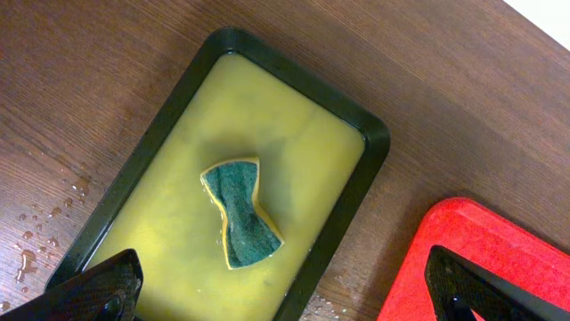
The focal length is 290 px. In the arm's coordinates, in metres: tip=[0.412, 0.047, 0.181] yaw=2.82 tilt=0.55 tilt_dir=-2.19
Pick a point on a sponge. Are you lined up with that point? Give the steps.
Sponge: pixel (252, 239)
Spot straight below the gripper: (252, 213)
Offset right in the picture ~ 0.000 m
Offset up in the picture ~ -0.022 m
Picture right, in the arm's axes = (cos(yaw), sin(yaw)) = (cos(2.82), sin(2.82)) = (-0.949, 0.316)
Picture up, in the arm's axes = (-sin(yaw), cos(yaw)) = (-0.316, -0.949)
Move = offset right * picture right + offset up * picture up = 0.000 * (-0.949, 0.316) + (-0.022) * (-0.316, -0.949) = (0.007, 0.021) m
Target = tip + move = (0.412, 0.047) + (0.007, 0.021) = (0.419, 0.068) m
Distance to move = sqrt(0.007**2 + 0.021**2) = 0.022 m
Lined up (within 0.02 m)? 0.022 >= 0.02, so no
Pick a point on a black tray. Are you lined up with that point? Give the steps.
Black tray: pixel (230, 39)
Spot straight below the gripper: (252, 213)
Offset right in the picture ~ -0.023 m
Offset up in the picture ~ 0.156 m
Picture right, in the arm's axes = (cos(yaw), sin(yaw)) = (cos(2.82), sin(2.82)) = (-0.949, 0.316)
Picture up, in the arm's axes = (-sin(yaw), cos(yaw)) = (-0.316, -0.949)
Move = offset right * picture right + offset up * picture up = -0.023 * (-0.949, 0.316) + 0.156 * (-0.316, -0.949) = (-0.027, -0.155) m
Target = tip + move = (0.412, 0.047) + (-0.027, -0.155) = (0.385, -0.108) m
Distance to move = sqrt((-0.027)**2 + (-0.155)**2) = 0.157 m
Lined up (within 0.02 m)? 0.157 >= 0.02, so no
